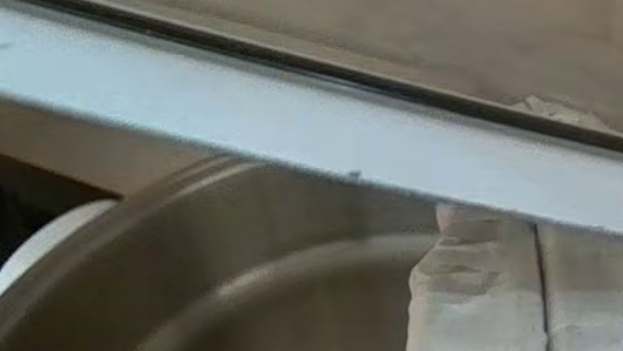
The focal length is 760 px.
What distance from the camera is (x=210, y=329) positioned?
41.7 centimetres

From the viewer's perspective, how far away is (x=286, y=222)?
0.418 metres

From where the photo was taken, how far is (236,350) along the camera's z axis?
1.345 feet

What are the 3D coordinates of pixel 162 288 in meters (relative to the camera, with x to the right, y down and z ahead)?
(-0.073, 0.057, 0.404)

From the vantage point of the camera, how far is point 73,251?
14.64 inches

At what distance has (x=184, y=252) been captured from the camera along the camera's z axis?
0.405 m

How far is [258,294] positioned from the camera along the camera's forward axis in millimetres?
425

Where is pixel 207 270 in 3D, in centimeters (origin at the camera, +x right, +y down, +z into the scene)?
(-5.3, 5.0, 41.6)

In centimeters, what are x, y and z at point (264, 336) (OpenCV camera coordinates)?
(-2.3, 8.5, 41.2)

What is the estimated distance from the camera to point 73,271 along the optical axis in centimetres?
36.9

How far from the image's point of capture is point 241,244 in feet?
1.368

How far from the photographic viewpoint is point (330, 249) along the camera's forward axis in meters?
0.428
